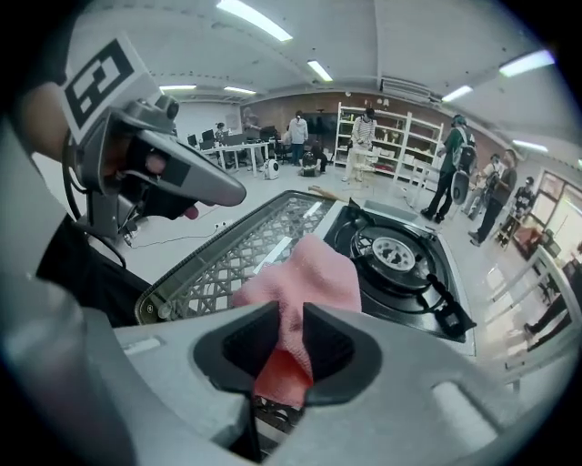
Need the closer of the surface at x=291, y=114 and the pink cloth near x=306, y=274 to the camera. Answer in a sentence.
When the surface at x=291, y=114 and the pink cloth near x=306, y=274 are compared by distance to the camera, the closer is the pink cloth near x=306, y=274.
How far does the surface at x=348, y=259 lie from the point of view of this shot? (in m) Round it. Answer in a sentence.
Measured from the camera, the surface at x=348, y=259 is 0.14 meters away.
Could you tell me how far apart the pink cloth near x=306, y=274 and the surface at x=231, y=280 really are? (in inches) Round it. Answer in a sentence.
Between the pink cloth near x=306, y=274 and the surface at x=231, y=280, the distance is 7 inches.
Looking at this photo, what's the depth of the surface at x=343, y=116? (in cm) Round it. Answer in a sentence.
In this image, the depth of the surface at x=343, y=116 is roughly 316 centimeters.
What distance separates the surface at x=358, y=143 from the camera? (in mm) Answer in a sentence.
Relative to the camera, the surface at x=358, y=143 sits at a depth of 2260 millimeters.
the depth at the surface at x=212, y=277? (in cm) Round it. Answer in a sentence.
The camera is separated from the surface at x=212, y=277 by 25 centimeters.
